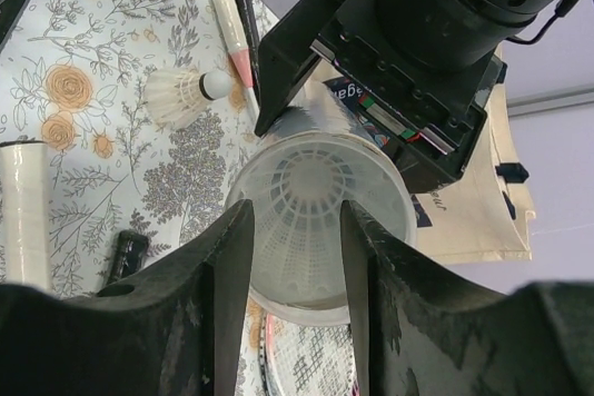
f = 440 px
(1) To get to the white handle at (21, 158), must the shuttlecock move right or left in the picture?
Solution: Left.
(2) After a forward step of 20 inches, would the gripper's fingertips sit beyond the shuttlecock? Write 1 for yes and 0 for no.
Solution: 1
